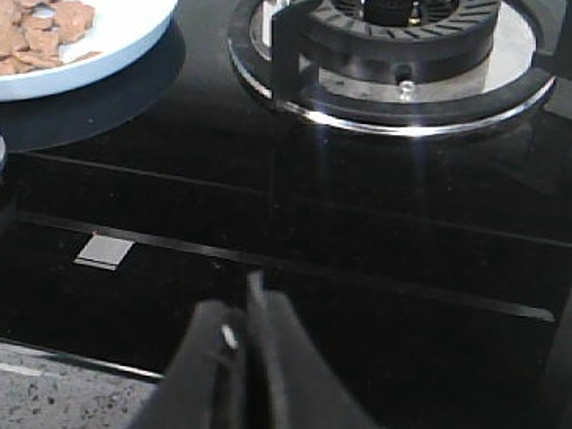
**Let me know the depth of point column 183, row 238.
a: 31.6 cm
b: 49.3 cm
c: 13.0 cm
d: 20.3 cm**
a

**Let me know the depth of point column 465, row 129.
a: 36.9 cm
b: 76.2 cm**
a

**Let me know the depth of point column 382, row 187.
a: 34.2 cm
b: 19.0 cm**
a

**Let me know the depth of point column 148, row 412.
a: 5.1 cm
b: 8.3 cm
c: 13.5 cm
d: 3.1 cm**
b

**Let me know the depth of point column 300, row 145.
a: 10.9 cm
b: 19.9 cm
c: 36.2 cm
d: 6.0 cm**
c

